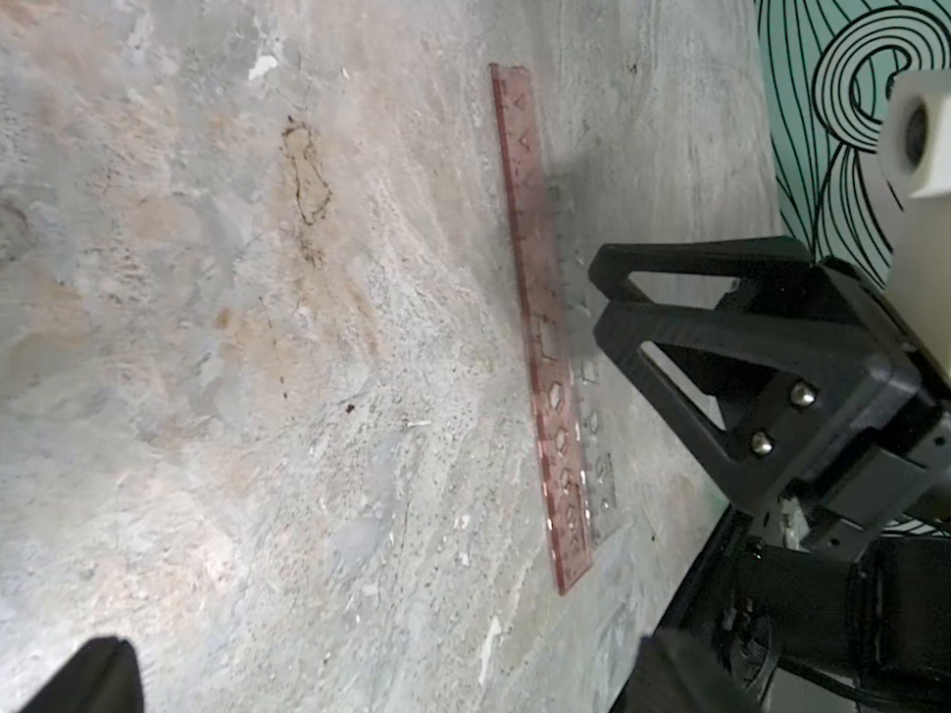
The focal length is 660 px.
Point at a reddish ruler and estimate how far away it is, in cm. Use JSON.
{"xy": [527, 198], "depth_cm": 28.0}
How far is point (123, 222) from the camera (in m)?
0.152
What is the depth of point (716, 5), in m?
0.478
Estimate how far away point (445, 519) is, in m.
0.231
